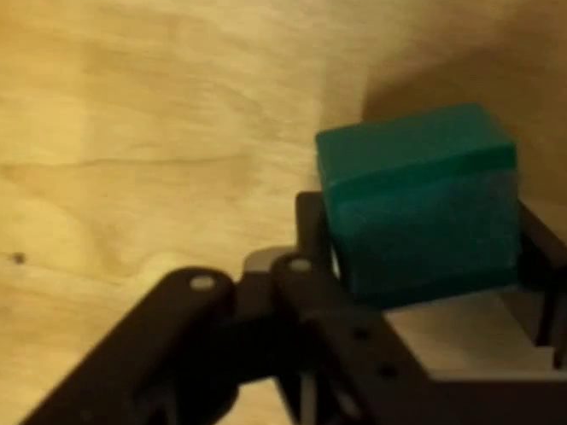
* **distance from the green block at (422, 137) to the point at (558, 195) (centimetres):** 7.8
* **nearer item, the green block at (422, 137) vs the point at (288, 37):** green block at (422, 137)
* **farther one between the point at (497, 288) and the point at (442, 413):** point at (497, 288)
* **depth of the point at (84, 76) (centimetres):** 22.3
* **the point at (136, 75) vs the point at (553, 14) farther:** point at (136, 75)
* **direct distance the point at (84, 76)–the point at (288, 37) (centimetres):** 7.5
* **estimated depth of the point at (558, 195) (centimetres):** 20.0
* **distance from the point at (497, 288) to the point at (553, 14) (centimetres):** 9.0
